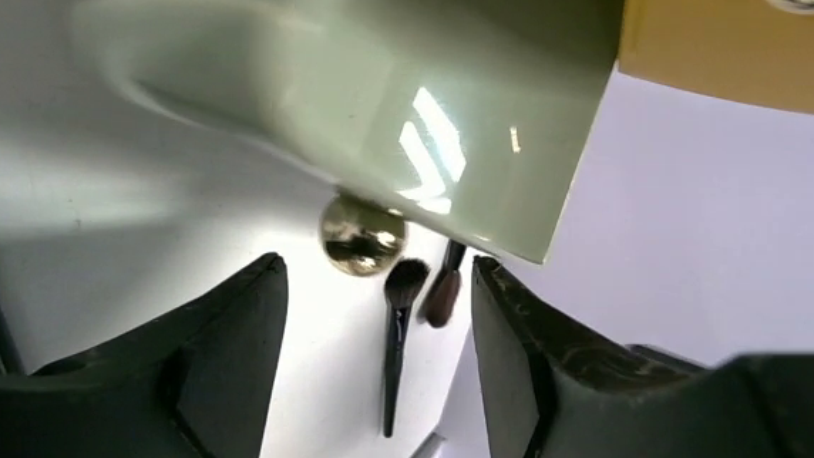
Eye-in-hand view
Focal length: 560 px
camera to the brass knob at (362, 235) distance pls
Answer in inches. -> about 5.5 inches
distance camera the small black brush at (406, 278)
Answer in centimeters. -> about 35.7 centimeters
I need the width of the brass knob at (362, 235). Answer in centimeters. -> about 2.1 centimeters
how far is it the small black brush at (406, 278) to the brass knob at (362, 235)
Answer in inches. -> about 8.7 inches
